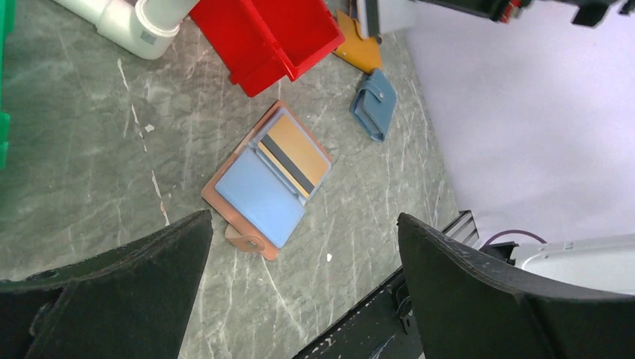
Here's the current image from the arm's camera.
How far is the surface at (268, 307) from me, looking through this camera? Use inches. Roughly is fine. roughly 13in
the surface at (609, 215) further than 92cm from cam no
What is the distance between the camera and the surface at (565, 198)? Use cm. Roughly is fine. roughly 62cm
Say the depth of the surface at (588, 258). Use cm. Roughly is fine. roughly 37cm
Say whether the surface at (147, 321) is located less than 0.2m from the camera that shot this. yes
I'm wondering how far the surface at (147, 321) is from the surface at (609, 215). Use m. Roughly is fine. roughly 0.76m
